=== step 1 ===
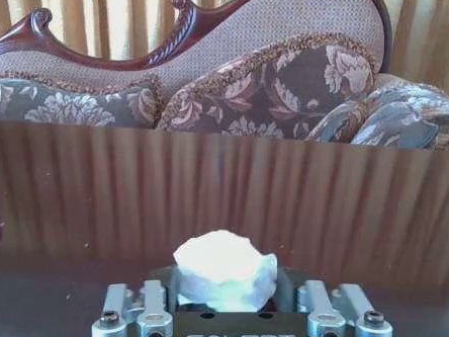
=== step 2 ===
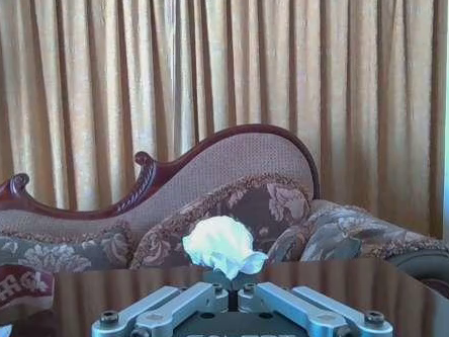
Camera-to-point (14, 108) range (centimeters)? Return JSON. {"estimate_cm": 224.0}
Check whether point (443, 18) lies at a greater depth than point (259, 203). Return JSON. {"estimate": true}
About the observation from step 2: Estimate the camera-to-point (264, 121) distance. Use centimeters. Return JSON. {"estimate_cm": 241.3}
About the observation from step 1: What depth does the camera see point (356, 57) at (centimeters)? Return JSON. {"estimate_cm": 132.0}
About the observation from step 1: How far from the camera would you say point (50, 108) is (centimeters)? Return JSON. {"estimate_cm": 140.1}
